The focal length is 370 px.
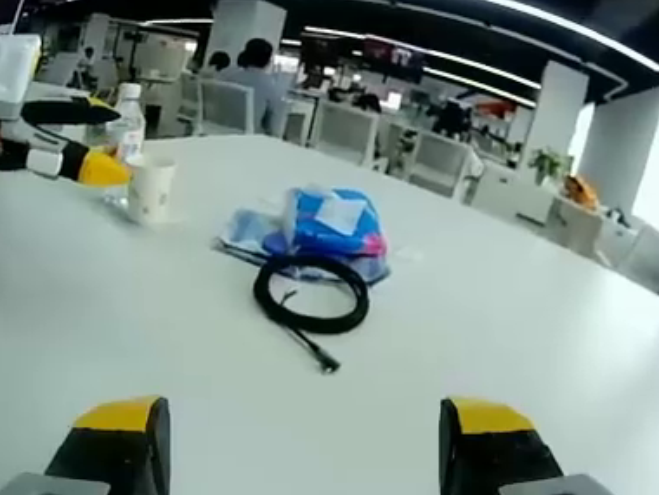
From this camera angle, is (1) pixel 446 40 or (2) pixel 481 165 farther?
(1) pixel 446 40

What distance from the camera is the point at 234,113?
84.13 inches

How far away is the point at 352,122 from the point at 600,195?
12.564 ft

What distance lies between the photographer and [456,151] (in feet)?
9.016

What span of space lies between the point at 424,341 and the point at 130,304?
0.302m

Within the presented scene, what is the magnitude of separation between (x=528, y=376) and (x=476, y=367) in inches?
2.93

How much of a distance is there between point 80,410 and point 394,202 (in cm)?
78.6

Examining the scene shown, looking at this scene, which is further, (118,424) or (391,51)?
(391,51)

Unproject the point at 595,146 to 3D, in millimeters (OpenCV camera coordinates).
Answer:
(4039, -1452, 4287)

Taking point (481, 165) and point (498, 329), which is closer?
point (498, 329)

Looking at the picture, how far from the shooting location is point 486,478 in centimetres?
6.7

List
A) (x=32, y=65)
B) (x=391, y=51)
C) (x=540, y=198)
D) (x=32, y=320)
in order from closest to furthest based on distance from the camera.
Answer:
(x=32, y=65) < (x=32, y=320) < (x=540, y=198) < (x=391, y=51)

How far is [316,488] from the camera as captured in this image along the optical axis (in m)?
0.199

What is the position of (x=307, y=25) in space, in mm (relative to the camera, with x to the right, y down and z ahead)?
(-277, -3608, 5184)

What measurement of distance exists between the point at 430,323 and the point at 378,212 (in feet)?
1.245

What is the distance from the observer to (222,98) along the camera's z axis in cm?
212.7

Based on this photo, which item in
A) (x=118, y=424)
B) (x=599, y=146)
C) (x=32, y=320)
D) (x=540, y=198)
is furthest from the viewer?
(x=599, y=146)

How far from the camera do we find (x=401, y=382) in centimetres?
31.4

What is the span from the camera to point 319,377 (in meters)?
0.297

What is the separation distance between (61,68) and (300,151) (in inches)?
85.64

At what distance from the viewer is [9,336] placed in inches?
8.30

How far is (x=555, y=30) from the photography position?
3.561 meters

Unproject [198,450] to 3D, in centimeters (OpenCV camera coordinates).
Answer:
(-8.1, 13.3, 20.0)
